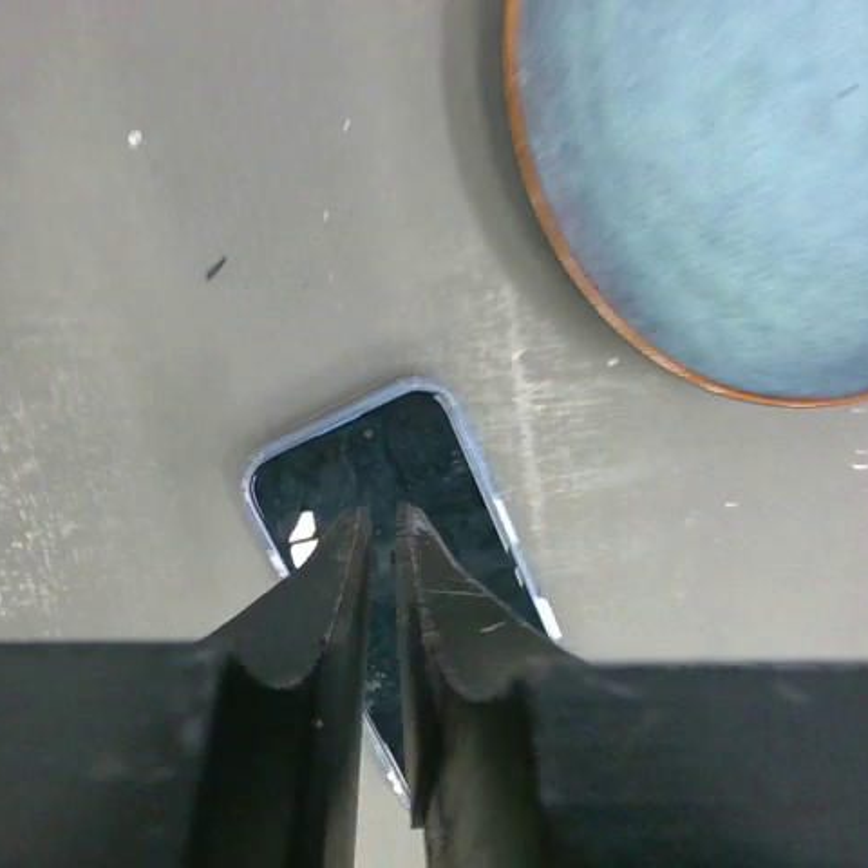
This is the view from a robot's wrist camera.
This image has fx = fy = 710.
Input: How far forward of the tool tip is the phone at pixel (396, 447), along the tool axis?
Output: Approximately 6.0 cm.
